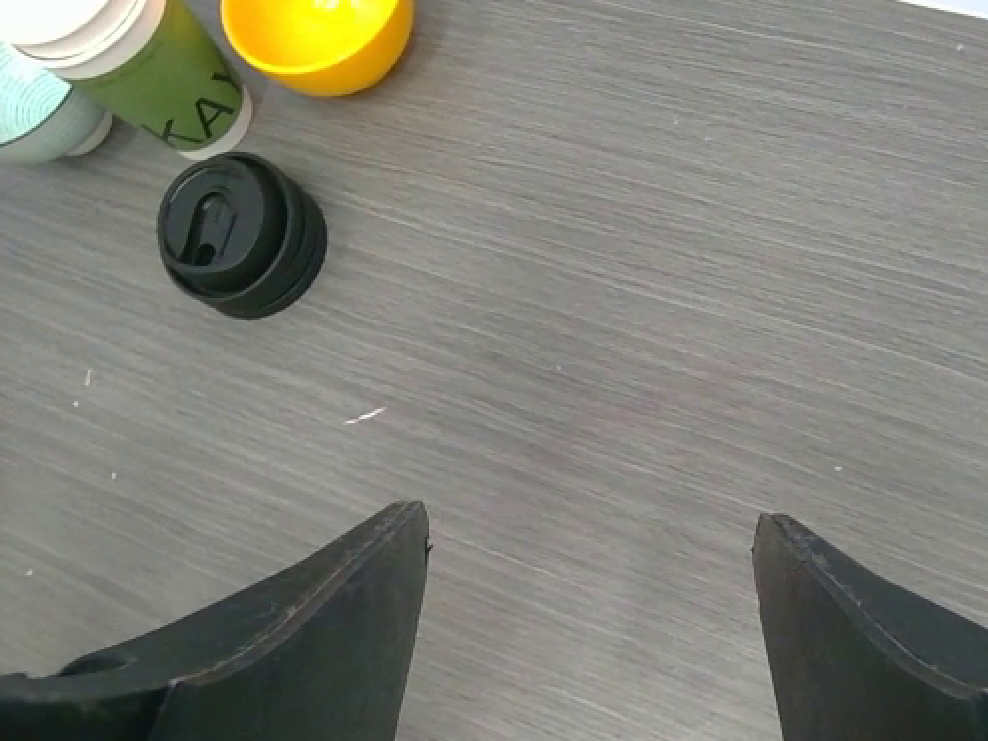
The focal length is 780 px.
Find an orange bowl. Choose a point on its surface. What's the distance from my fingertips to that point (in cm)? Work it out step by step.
Where the fingertips would meet: at (587, 532), depth ≈ 14.9 cm
Orange bowl: at (322, 24), depth ≈ 46.7 cm
Ahead = object depth − fingertip depth = 46.7 − 14.9 = 31.8 cm
Right of the fingertips ≈ -16.6 cm
Down from the fingertips ≈ -26.7 cm
Total distance = √(ahead² + right² + down²) = √(31.8² + (-16.6)² + (-26.7)²) = 44.7 cm
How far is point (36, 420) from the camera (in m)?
0.472
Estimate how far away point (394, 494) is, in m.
0.424
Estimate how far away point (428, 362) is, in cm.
43.7
